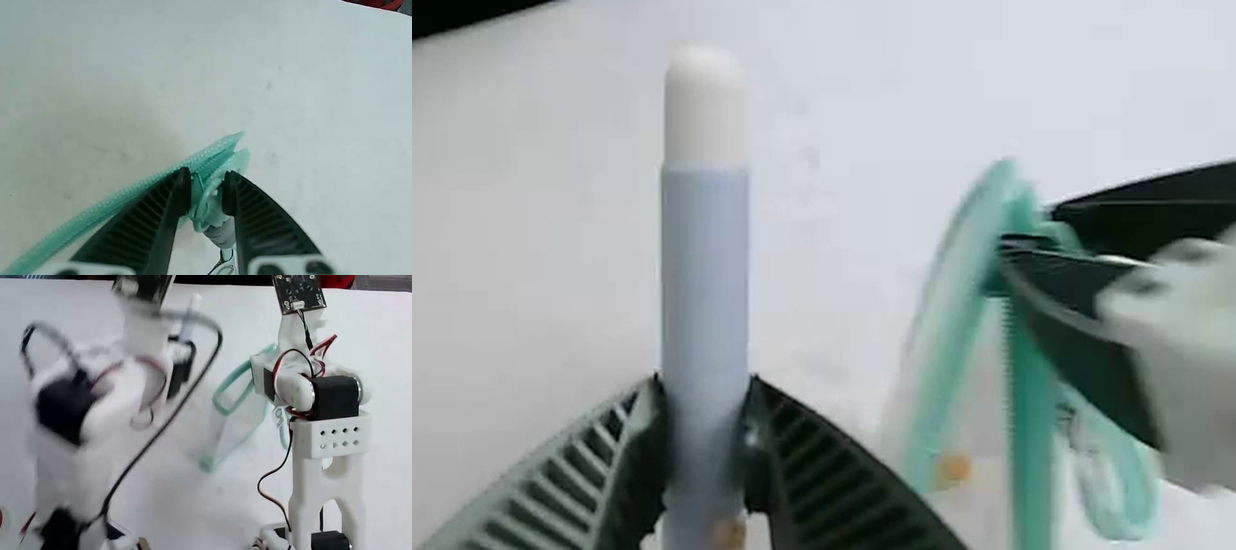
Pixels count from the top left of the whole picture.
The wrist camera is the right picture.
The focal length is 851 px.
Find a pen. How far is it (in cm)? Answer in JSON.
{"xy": [702, 254], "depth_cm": 12.7}
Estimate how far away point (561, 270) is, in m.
0.426
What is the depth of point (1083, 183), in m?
0.473
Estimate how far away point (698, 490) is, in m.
0.135
